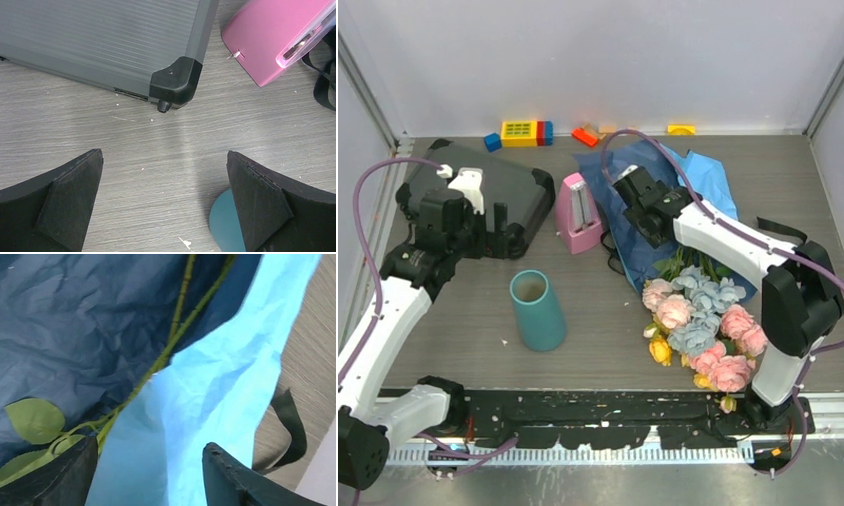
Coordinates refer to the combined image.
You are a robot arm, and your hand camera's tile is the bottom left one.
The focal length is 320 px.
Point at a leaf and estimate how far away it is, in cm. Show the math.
Location: (33, 419)
Edges: (14, 430), (58, 408)
Span in pixels = √((58 − 14)² + (430 − 408)²) = 49 px
Real span ≈ 3.4 cm
Distance = focal length × real span / span in pixels = 320 × 3.4 / 49 = 22.2 cm
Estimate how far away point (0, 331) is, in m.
0.192
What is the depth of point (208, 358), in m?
0.175
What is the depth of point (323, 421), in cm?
48.2
